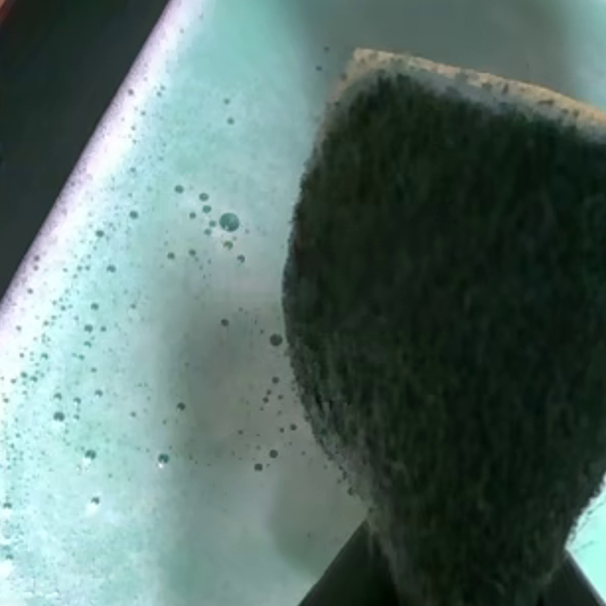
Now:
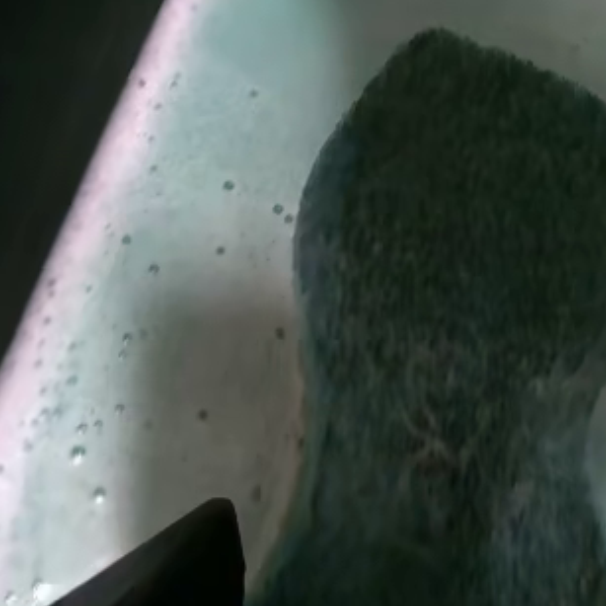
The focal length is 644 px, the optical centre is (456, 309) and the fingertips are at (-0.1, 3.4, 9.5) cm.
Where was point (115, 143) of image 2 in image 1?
[103, 141]
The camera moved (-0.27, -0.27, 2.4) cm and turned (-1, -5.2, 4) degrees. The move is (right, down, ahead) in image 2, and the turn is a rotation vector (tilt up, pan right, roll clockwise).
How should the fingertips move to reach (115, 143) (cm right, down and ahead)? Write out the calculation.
Match in image 1: (103, 141)
Lens distortion: small
Corrected for the turn = (103, 141) rotated by (1, 5.2, -4) degrees = (164, 159)
Shift in x = 164 - 115 = 49 px
Pixels from centre = 164 - 456 = -292 px
Depth = (focal length · move right - pixels from centre · move ahead) / shift = (644 · (-0.27) - (-292) · 2.4) / 49 = (-173.88 - (-700.8)) / 49 = 526.92 / 49 = 10.8 cm
Right of the camera = (x - centre x) · depth / focal length = (115 - 456) · 10.8 / 644 = -5.7 cm
Down from the camera = (y - centre y) · depth / focal length = (143 - 309) · 10.8 / 644 = -2.8 cm
From the fingertips = (right, down, depth) - fingertips = (-5.7, -2.8, 10.8) - (-0.1, 3.4, 9.5) = (-5.6, -6.2, 1.3) cm
Would the fingertips close on that exact spot? no
